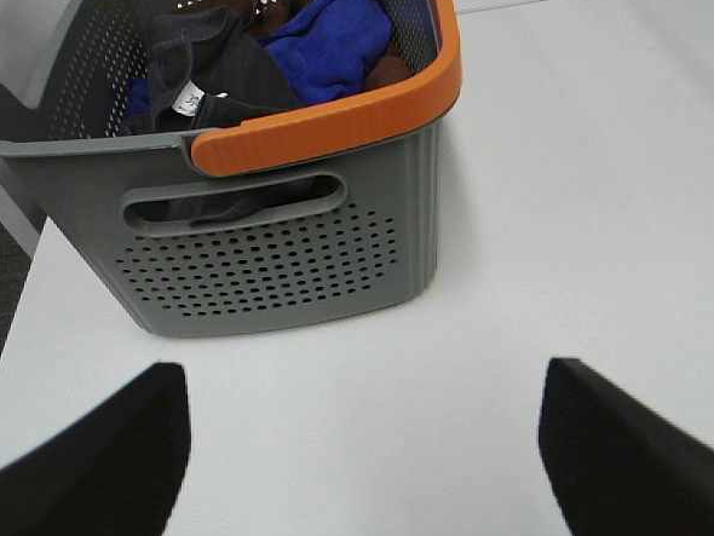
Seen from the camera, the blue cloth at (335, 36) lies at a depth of 52 cm.
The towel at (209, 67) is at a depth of 50 cm.
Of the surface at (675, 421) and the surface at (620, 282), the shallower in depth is the surface at (675, 421).
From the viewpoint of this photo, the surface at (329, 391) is 41 cm away.
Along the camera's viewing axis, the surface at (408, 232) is 38 cm out.
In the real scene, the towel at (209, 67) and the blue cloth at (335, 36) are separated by 11 cm, point to point.
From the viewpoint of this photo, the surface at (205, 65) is 50 cm away.
